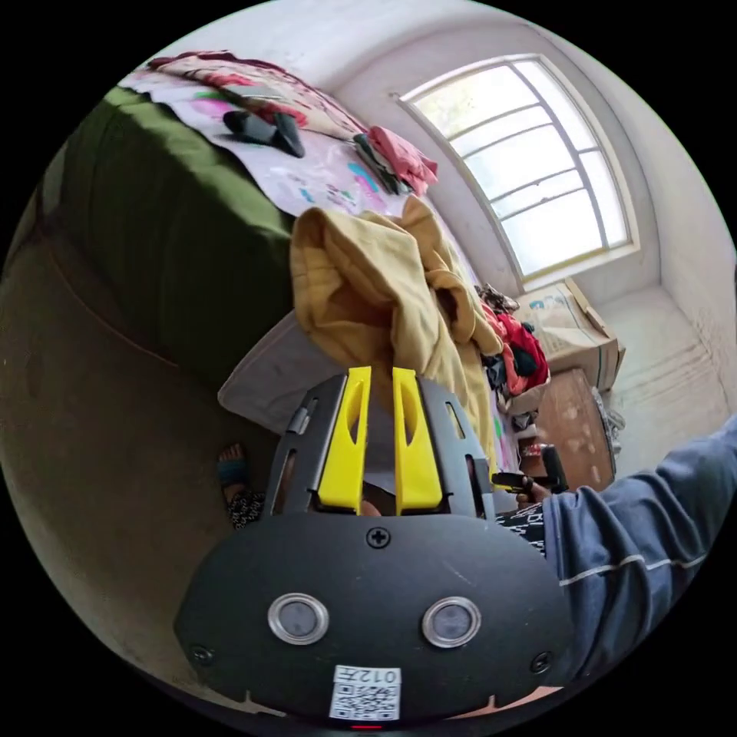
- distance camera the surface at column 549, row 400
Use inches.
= 48
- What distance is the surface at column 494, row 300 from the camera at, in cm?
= 120
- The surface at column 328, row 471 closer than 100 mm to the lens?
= Yes.
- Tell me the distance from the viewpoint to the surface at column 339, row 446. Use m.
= 0.08
